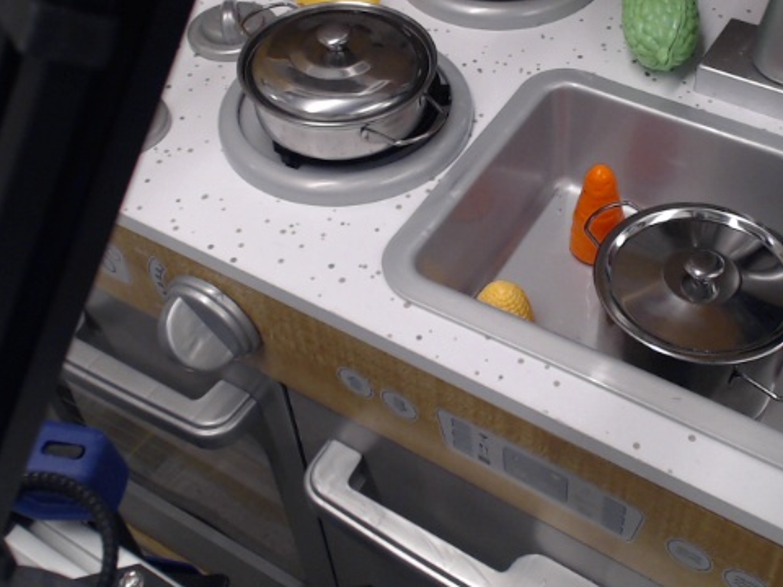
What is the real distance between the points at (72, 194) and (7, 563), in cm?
8.5
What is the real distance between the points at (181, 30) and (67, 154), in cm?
2.6
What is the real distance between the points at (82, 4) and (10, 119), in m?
0.023
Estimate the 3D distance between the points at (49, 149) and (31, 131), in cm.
0.5
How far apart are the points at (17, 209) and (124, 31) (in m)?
0.033
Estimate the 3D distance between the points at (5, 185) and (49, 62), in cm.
2.1
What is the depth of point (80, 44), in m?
0.146
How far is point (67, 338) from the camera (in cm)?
17.5
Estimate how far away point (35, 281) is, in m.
0.163
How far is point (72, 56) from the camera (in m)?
0.146
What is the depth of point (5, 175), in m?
0.150
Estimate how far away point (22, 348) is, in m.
0.169
